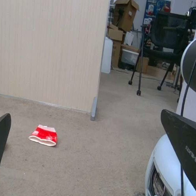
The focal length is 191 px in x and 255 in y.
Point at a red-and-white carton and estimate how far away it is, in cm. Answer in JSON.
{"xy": [43, 135], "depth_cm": 110.9}
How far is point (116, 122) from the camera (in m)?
1.537
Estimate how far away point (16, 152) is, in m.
0.964
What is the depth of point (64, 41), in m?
1.436
